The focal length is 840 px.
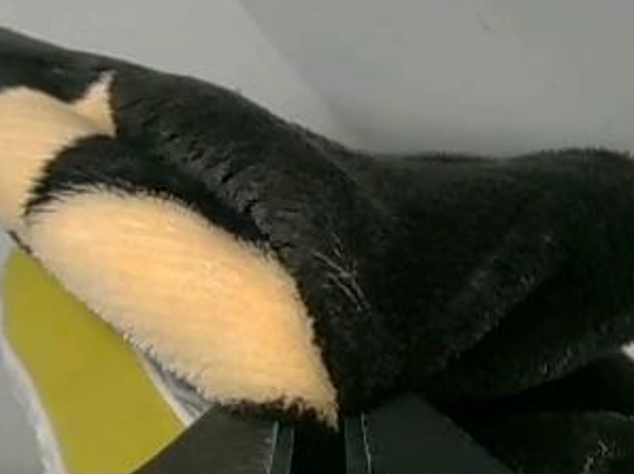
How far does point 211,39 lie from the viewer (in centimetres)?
104.7

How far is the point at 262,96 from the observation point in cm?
110.1

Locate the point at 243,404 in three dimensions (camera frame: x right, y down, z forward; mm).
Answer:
(-9, 20, 100)

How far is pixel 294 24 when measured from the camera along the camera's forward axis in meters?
1.019

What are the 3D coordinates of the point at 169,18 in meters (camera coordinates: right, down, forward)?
(-0.179, -0.266, 1.009)

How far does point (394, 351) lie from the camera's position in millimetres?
101

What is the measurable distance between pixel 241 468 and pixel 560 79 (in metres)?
0.789

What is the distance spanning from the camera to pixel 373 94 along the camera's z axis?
105.2 centimetres

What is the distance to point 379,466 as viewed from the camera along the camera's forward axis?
83 mm

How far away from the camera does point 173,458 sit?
8.6cm

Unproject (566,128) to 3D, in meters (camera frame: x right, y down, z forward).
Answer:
(0.264, -0.115, 0.873)

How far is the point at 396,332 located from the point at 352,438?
0.57 inches

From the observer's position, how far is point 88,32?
0.959 meters

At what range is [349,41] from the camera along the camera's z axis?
979 mm

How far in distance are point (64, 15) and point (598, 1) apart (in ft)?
1.902
